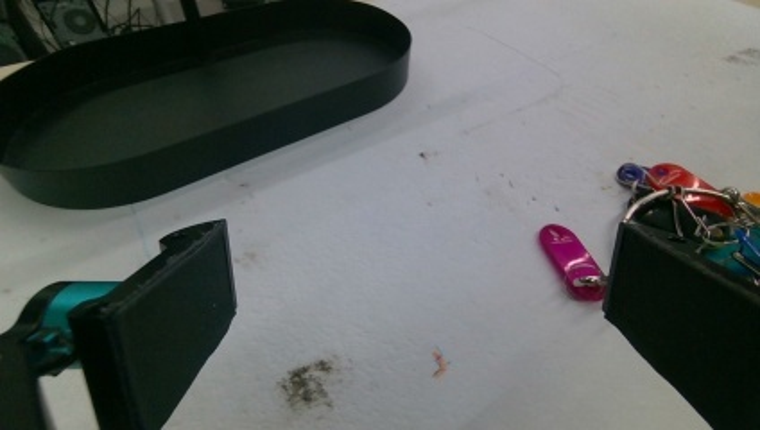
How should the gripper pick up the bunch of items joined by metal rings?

Grip it firmly by a metal ring or one of the tags and lift slowly, so the linked pieces don't snag or swing.

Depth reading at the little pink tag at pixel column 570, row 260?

~19.6 centimeters.

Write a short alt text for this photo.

Gripper over a white table with colourful tags and a black tray

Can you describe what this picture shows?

Two dark gripper fingers reach over a smudged white surface, with an oval black tray at the upper left and a cluster of colourful tags on metal rings at the right.

